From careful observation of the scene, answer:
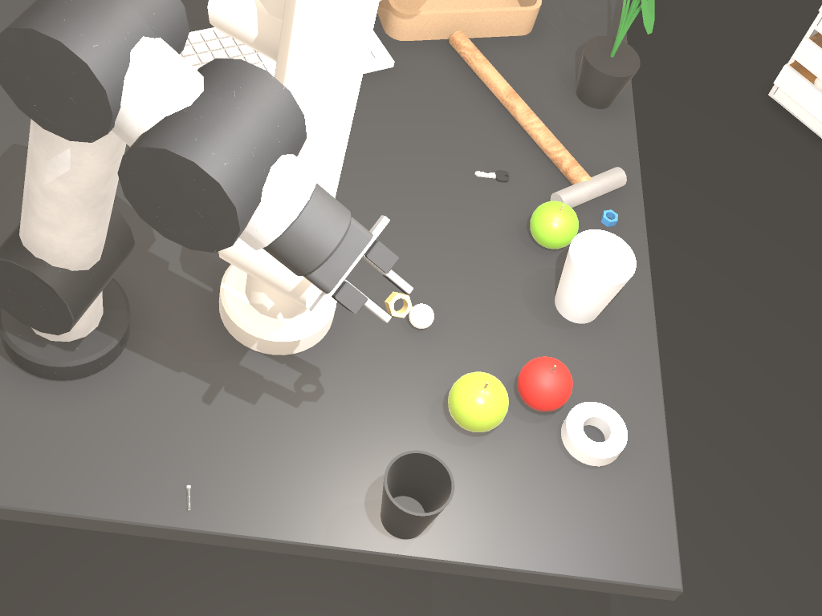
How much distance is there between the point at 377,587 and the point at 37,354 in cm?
112.1

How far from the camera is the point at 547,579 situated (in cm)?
115.9

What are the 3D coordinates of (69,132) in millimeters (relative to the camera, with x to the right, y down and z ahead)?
(-261, -134, 852)

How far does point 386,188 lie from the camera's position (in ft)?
4.627

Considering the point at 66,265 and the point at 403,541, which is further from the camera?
the point at 403,541

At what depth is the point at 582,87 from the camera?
1.557 metres

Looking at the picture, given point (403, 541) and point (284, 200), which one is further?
point (403, 541)

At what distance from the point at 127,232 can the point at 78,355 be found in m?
0.143

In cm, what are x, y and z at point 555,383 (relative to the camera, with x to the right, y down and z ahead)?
(15.8, 8.3, 122.1)

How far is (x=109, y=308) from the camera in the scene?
1.188 metres

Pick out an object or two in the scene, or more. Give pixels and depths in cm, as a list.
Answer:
- cup (414, 492): 115.7 cm

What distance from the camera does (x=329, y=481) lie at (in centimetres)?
116.1

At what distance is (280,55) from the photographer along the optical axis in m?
0.953

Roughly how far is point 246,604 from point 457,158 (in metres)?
1.001

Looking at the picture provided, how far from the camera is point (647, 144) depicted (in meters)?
2.950

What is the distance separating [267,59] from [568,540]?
0.740 meters

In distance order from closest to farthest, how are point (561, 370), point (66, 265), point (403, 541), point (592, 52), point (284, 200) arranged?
point (284, 200)
point (66, 265)
point (403, 541)
point (561, 370)
point (592, 52)

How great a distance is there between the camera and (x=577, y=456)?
1.231 metres
